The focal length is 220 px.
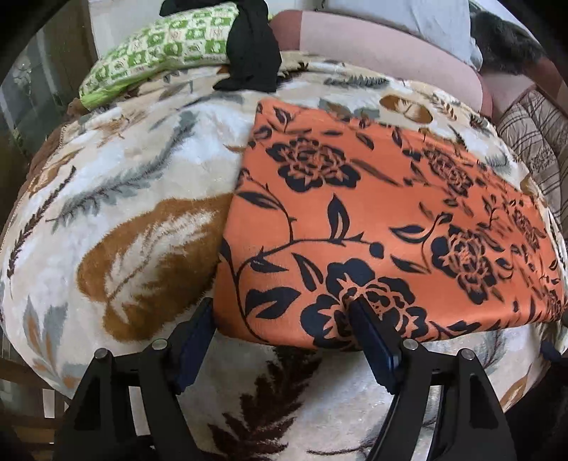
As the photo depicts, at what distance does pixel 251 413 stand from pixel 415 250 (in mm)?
149

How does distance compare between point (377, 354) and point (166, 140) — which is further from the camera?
point (166, 140)

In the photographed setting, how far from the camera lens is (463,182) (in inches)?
7.31

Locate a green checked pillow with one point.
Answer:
(159, 46)

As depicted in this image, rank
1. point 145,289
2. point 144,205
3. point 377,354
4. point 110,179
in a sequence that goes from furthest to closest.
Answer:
point 110,179 → point 144,205 → point 145,289 → point 377,354

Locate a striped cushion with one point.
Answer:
(533, 134)

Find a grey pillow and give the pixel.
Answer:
(401, 17)

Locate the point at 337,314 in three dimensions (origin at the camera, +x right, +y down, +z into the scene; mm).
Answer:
(29, 38, 111)

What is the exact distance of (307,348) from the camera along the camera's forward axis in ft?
0.359

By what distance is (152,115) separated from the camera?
28.2cm

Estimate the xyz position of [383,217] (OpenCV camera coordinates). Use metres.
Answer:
(0.072, -0.019, 0.143)

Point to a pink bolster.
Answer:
(383, 53)

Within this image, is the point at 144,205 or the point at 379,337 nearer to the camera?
the point at 379,337

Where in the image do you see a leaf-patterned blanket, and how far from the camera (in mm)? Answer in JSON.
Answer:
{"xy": [135, 220], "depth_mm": 161}

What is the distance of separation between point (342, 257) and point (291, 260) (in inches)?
1.22

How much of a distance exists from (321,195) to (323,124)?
10.8 cm

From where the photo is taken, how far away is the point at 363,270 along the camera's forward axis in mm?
124

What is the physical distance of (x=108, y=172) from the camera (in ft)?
0.656

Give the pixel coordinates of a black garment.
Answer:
(252,53)

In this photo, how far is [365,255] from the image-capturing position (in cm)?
12.9

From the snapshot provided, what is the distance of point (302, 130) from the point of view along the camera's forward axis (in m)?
0.198

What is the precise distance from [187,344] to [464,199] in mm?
271

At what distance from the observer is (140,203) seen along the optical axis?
0.172 metres
